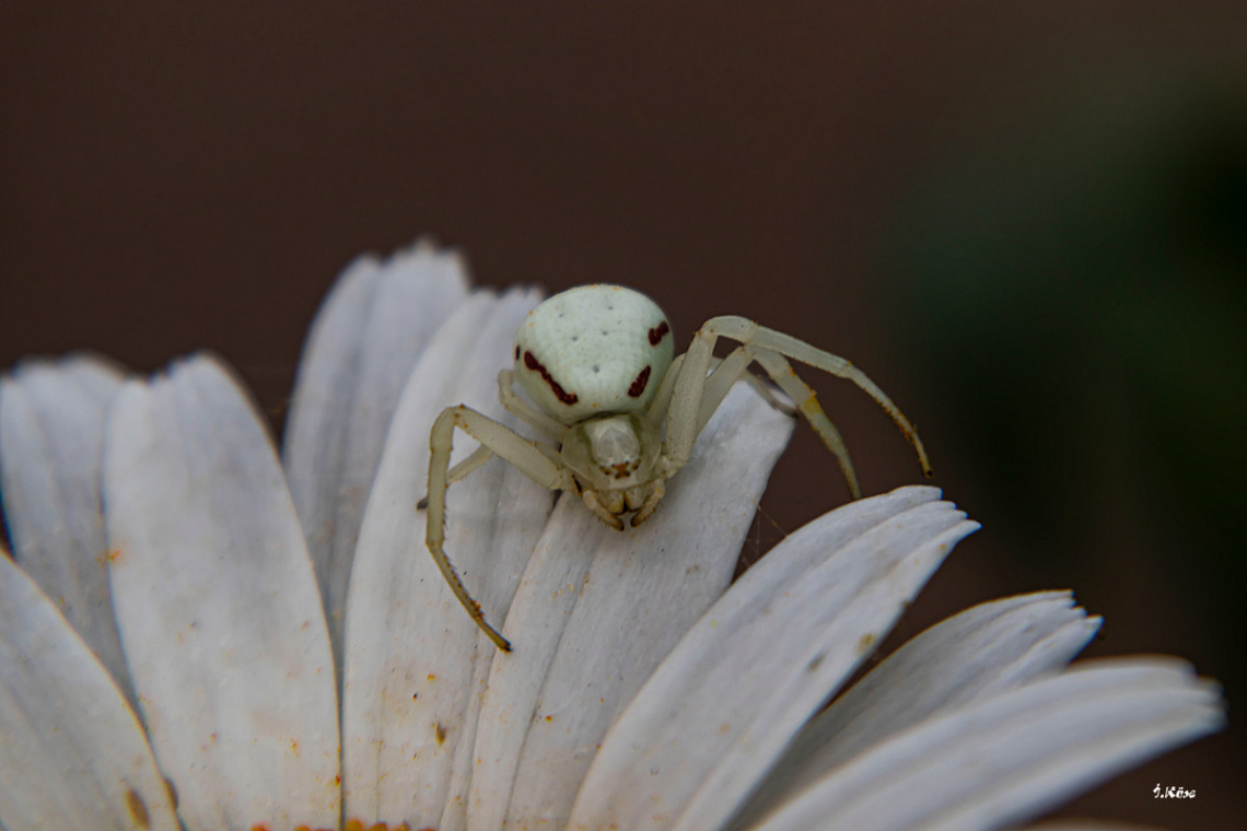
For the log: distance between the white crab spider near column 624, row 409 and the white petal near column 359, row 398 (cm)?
1.2cm

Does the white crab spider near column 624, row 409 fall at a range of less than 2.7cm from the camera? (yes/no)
no

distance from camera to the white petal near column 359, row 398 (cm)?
5.9cm

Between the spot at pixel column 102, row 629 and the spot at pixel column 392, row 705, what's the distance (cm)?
1.1cm

